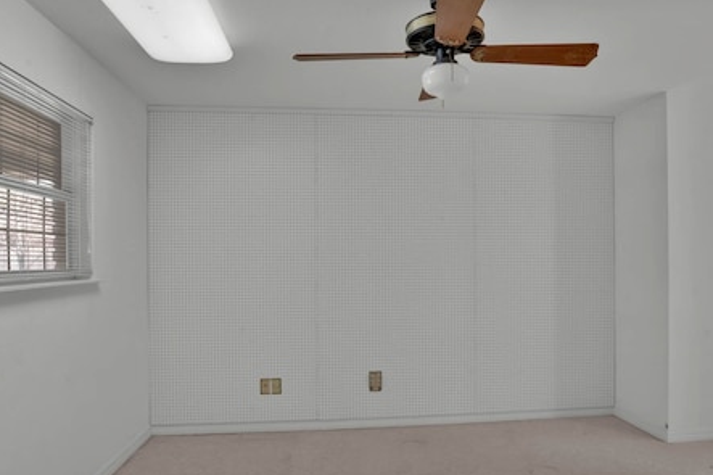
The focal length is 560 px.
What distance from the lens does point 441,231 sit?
4.09 metres

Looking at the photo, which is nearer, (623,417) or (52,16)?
(52,16)

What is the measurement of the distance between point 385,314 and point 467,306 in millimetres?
619

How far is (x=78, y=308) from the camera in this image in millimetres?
2883

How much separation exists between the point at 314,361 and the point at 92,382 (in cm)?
148

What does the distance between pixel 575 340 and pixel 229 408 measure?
8.54 ft

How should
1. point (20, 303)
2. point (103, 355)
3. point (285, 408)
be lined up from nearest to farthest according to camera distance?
point (20, 303)
point (103, 355)
point (285, 408)

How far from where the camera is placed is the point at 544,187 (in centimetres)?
416

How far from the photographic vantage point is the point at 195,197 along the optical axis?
13.1 ft

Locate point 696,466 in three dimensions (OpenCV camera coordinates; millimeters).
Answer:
(1979, 1330, 3069)

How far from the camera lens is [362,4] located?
241cm

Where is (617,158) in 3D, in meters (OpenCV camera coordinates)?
(1.99, -0.60, 4.14)

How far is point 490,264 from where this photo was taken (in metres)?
4.11

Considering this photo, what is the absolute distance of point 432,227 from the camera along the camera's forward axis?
4087 millimetres

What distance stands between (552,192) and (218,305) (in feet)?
8.52

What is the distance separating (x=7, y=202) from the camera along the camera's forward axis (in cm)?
235

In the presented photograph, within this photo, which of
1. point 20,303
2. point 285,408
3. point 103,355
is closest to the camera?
point 20,303

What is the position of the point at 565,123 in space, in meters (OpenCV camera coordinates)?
(1.59, -0.86, 4.17)

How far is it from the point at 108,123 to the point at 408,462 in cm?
266

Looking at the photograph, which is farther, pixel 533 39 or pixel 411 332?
pixel 411 332

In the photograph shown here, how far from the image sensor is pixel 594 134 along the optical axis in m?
4.18

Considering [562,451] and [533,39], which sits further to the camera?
[562,451]

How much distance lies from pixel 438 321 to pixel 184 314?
181cm
